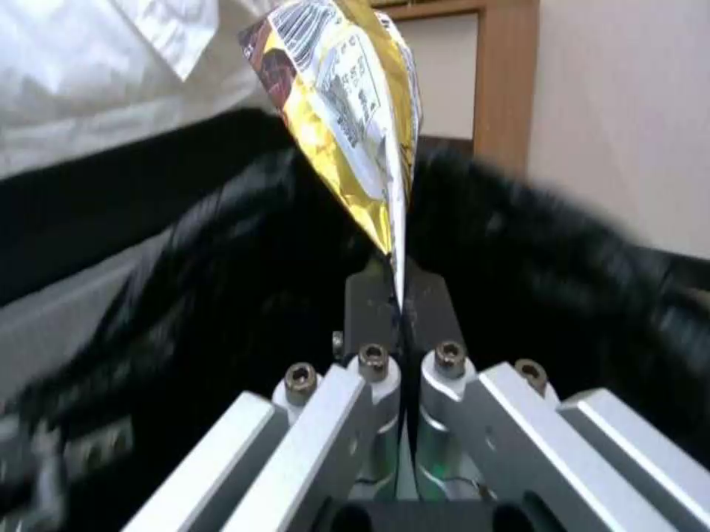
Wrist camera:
* **distance from camera to the wrapper near x=347, y=111:** 13.4 centimeters
* **sensor-to-point at x=36, y=40 distance:** 46.1 centimeters
* **the point at x=703, y=191 distance from the wrapper near x=347, y=111:** 86.9 centimeters
* **the point at x=393, y=227 distance from viewpoint:** 12.5 centimeters
